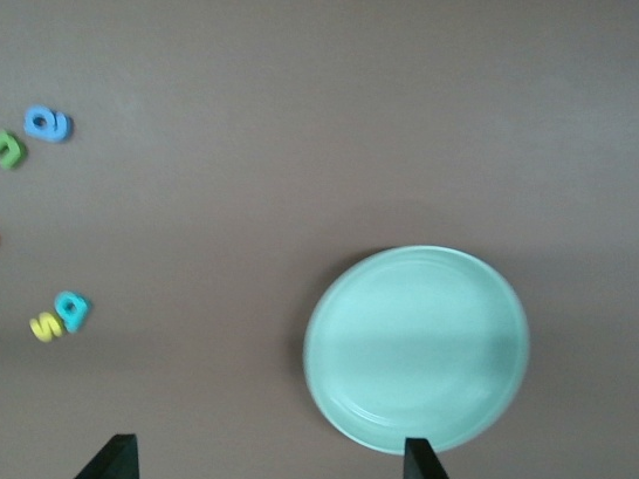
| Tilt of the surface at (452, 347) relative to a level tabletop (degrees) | 2 |
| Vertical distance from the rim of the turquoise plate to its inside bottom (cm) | 2 |
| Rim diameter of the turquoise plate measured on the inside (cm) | 19 |
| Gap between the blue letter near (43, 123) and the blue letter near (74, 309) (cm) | 13 |
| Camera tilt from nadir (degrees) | 8 |
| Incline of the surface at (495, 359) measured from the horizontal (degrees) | 25 |
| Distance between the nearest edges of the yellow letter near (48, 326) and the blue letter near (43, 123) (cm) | 15 |
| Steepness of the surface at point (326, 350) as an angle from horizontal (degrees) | 24 |
